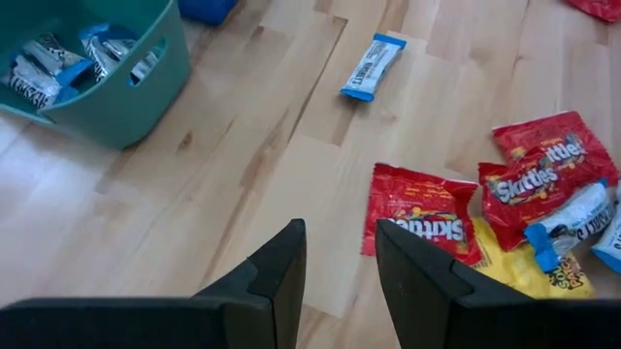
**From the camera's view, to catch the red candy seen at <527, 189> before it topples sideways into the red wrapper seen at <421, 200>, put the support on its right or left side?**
left

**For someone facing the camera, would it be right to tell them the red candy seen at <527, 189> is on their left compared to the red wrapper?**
yes

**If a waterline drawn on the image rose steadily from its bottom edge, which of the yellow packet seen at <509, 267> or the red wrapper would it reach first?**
the yellow packet

